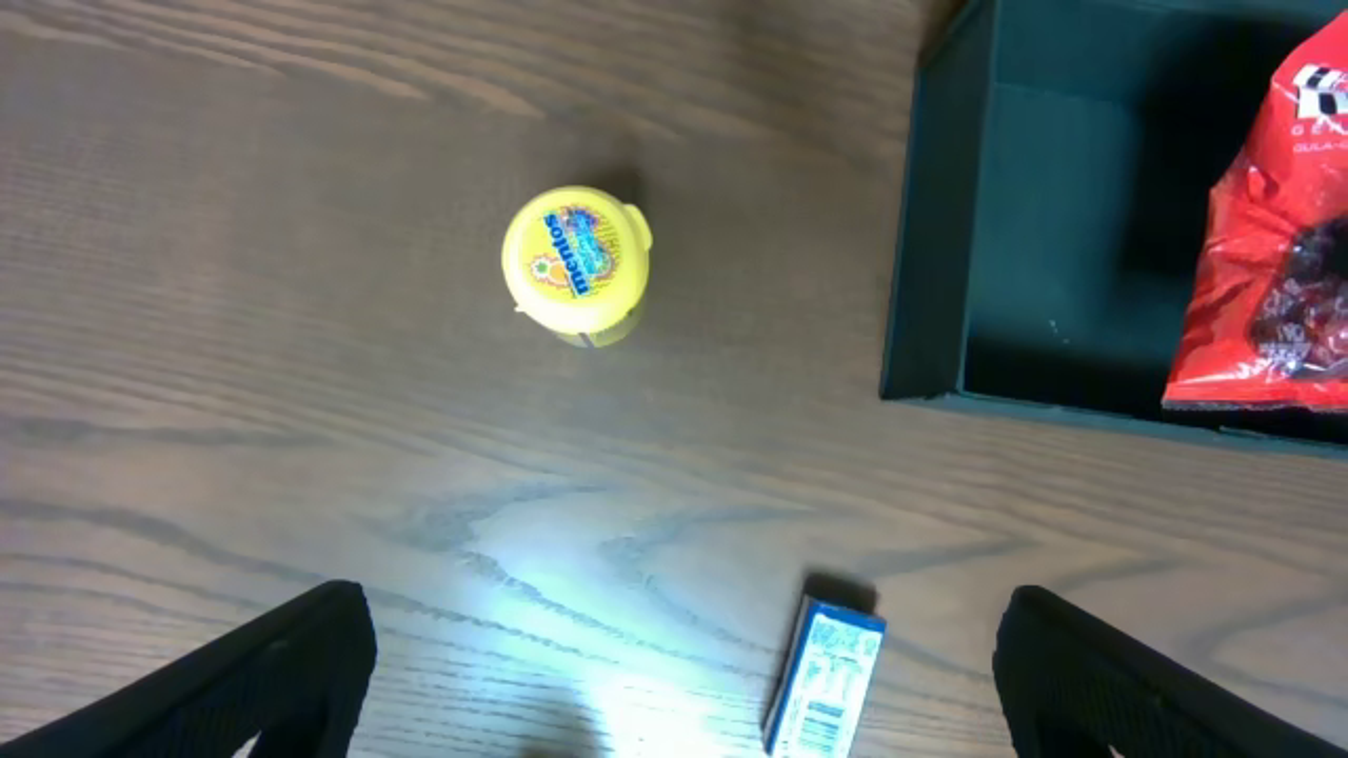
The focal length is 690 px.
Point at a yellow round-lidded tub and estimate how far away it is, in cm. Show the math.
Position in the image: (578, 238)
Endpoints: (556, 333), (594, 190)
Size in pixels = sqrt((594 - 556)^2 + (333 - 190)^2) = 148 px
True size ≈ 5.6 cm
Distance from the camera = focal length * true size / size in pixels = 690 * 5.6 / 148 = 26.1 cm
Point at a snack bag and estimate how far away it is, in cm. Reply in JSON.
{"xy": [1260, 358], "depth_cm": 25.9}
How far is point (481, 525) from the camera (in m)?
0.341
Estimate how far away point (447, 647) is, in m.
0.337
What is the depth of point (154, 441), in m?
0.335
